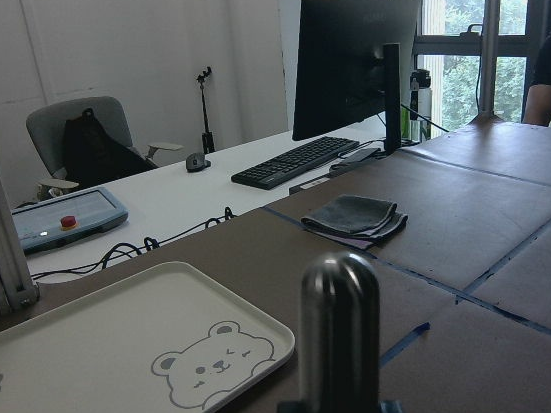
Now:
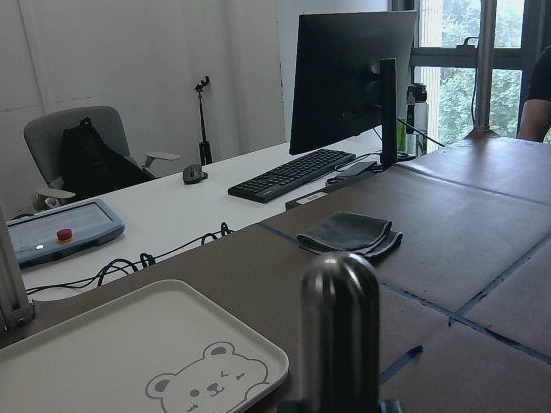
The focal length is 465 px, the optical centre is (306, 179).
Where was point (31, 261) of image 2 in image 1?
[35, 248]
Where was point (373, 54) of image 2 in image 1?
[376, 39]
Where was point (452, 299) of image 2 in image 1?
[459, 278]
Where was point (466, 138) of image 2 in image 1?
[470, 123]
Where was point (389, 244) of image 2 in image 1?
[394, 226]
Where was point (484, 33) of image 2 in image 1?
[488, 16]
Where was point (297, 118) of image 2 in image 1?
[300, 103]
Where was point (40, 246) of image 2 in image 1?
[44, 233]
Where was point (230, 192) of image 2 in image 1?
[233, 179]
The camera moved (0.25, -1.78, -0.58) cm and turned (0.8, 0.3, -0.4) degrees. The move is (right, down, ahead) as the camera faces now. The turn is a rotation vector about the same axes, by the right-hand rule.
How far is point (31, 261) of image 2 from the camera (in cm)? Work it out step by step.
Match in image 1: (35, 248)
Lens distortion: small
Corrected for the turn = (35, 248) rotated by (-0.8, -0.3, 0.4) degrees = (31, 253)
Shift in y = 253 - 261 = -8 px, too small to triangulate
Depth by eye ≈ 94.1 cm
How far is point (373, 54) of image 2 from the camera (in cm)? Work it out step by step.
Match in image 1: (376, 39)
Lens distortion: small
Corrected for the turn = (376, 39) rotated by (-0.8, -0.3, 0.4) degrees = (374, 47)
Shift in y = 47 - 54 = -7 px, too small to triangulate
Depth by eye ≈ 122.7 cm
